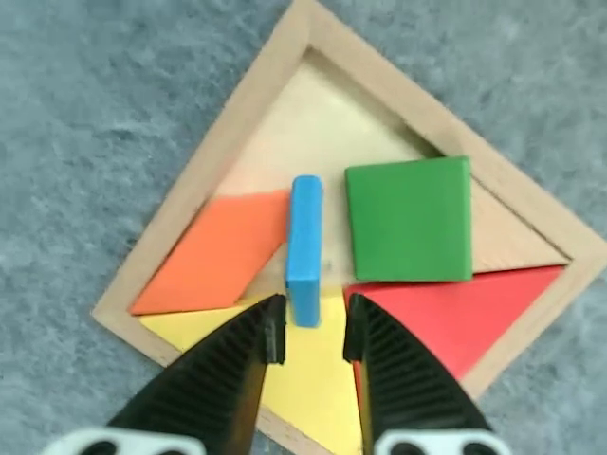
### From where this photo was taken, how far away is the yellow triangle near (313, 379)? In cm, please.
14.3 centimeters

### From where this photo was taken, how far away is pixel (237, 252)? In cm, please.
13.5 centimeters

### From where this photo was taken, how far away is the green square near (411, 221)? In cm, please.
12.5 centimeters

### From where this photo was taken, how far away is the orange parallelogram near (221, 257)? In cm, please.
13.5 centimeters

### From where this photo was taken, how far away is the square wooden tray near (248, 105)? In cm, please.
12.5 centimeters

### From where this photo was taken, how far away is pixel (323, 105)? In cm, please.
12.9 centimeters

